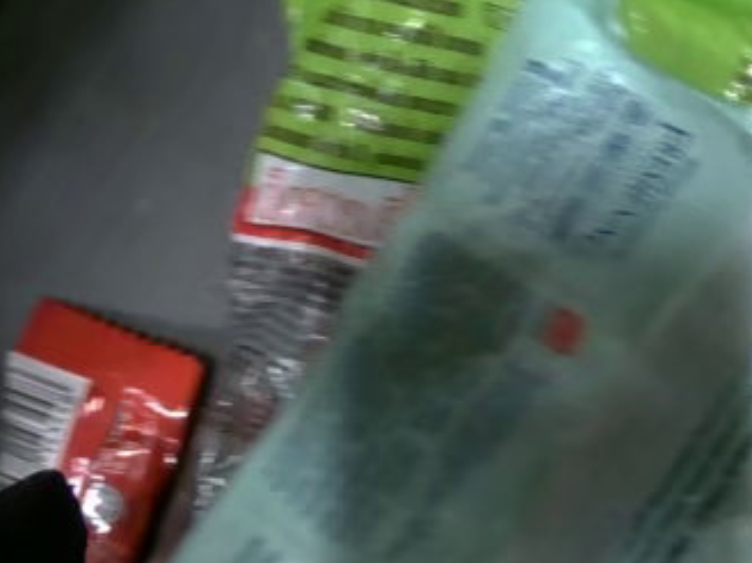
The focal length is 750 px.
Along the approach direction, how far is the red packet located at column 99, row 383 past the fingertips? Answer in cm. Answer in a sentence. Measured along the approach axis, the fingertips are short of the red packet located at column 99, row 383 by 3.9 centimeters.
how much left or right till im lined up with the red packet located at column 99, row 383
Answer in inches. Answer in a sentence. Measured left/right from the fingertips, the red packet located at column 99, row 383 sits 2.5 inches to the left.
